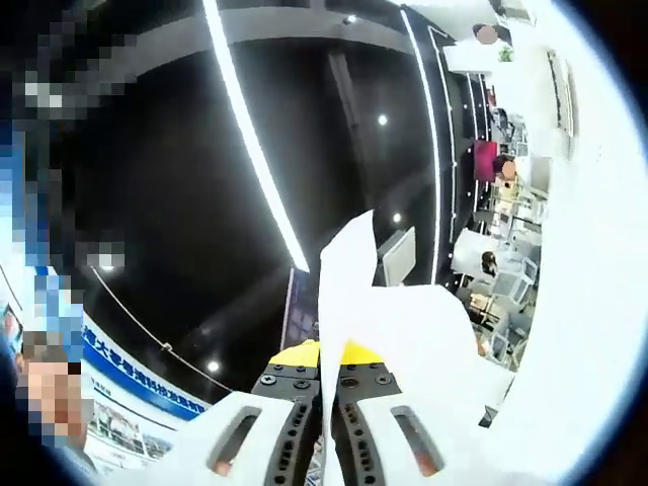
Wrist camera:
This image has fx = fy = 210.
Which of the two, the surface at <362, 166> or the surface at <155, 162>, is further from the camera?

The surface at <362, 166>

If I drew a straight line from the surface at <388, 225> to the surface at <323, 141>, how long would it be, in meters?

1.71 m

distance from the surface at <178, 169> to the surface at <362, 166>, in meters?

2.15 m

